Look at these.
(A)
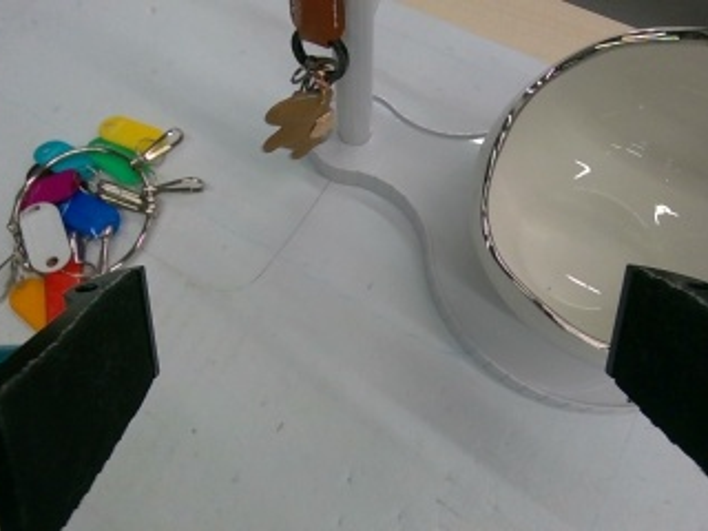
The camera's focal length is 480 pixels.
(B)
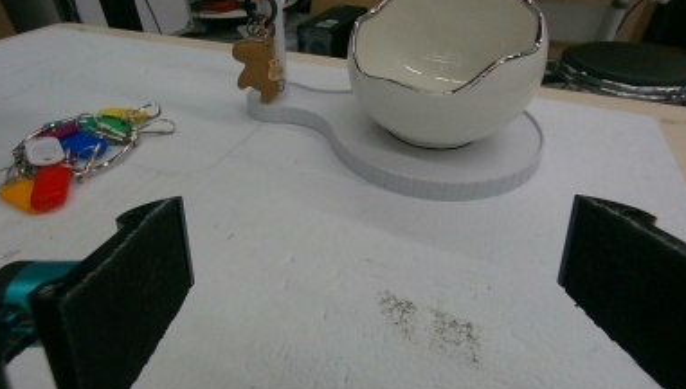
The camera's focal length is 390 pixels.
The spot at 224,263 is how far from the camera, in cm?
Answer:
22.0 centimeters
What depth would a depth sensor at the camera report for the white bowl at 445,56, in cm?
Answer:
32.0 centimeters
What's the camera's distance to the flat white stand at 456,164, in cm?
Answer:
27.5 centimeters
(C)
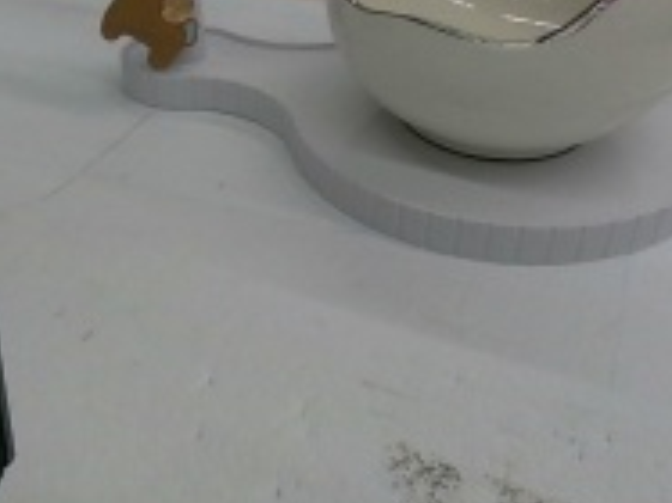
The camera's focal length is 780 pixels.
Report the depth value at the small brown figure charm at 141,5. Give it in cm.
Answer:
31.9 centimeters
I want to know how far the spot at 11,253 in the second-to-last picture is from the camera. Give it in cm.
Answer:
22.3 centimeters
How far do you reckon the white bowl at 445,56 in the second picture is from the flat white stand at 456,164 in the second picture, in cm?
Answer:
10.2 centimeters
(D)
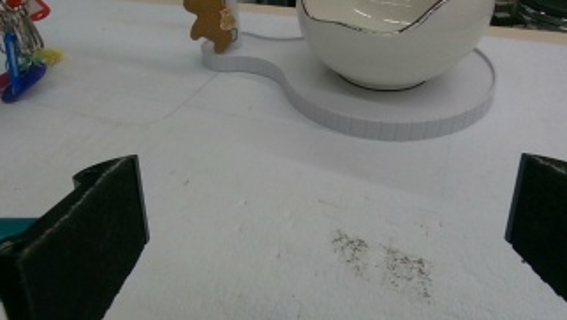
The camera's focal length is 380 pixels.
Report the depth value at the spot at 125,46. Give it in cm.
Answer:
40.4 centimeters
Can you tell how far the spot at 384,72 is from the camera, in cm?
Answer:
25.1 centimeters
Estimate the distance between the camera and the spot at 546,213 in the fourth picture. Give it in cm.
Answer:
7.8 centimeters
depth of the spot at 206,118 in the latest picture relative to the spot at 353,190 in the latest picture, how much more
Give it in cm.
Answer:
6.6 centimeters
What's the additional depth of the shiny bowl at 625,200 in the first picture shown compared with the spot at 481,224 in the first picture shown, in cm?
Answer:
4.6 centimeters
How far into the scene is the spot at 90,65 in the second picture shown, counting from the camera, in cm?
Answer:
45.8 centimeters
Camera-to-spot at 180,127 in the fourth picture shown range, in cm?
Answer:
28.5 centimeters
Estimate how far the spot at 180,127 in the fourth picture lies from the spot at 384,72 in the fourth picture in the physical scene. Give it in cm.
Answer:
15.1 centimeters
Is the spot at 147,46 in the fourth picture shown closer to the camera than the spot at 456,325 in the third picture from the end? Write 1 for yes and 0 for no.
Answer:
0
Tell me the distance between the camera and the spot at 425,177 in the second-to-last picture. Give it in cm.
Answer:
27.9 centimeters
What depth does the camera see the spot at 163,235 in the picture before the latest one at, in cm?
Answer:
27.2 centimeters
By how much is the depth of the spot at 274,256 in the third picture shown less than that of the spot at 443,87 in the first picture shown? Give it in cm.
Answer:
5.0 centimeters
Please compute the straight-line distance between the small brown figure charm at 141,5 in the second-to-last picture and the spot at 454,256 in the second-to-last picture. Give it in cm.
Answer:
16.6 centimeters
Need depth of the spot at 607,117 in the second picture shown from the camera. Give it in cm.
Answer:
36.2 centimeters
